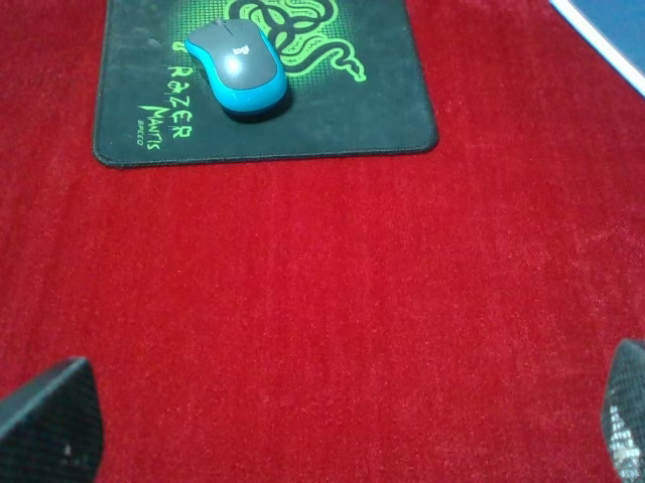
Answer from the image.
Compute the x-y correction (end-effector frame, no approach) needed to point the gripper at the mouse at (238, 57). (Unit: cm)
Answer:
6.4 cm left / 2.8 cm up.
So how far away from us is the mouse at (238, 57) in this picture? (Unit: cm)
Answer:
42.9 cm.
